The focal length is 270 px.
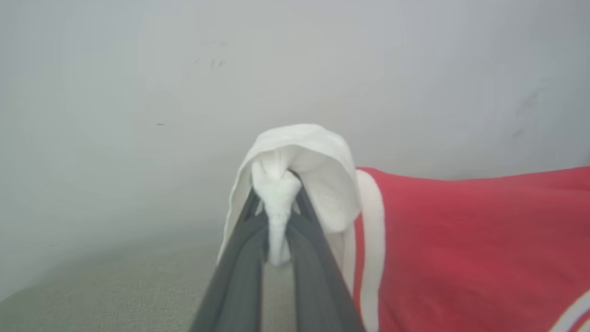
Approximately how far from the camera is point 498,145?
2.186 feet

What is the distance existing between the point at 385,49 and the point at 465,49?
166 mm

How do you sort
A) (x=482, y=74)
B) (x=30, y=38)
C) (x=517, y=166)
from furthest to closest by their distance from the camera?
(x=517, y=166) > (x=482, y=74) > (x=30, y=38)

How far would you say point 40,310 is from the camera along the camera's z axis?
328 millimetres

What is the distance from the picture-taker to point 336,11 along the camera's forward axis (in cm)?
41.2

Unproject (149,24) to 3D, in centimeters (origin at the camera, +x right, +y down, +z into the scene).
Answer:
(-20.5, -19.9, 36.4)

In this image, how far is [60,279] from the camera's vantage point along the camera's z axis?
0.371m

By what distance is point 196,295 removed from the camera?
352 millimetres

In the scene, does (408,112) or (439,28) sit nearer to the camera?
(439,28)

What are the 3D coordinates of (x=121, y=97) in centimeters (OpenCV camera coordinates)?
(-27.3, -10.8, 40.9)

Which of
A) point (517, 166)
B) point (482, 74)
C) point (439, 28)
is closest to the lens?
point (439, 28)

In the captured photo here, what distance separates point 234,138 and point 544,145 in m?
0.800

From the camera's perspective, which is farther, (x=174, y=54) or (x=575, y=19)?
(x=575, y=19)

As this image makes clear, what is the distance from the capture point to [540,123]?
25.83 inches

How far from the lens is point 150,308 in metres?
0.335

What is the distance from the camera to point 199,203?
556 mm

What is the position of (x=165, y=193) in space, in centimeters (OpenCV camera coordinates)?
(-25.5, 5.3, 52.4)

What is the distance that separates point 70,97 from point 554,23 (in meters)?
0.880

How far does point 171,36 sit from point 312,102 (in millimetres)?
248

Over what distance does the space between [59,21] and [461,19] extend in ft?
2.053

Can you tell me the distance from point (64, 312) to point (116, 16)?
1.304ft

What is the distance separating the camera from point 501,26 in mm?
490

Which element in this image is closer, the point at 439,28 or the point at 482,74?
the point at 439,28
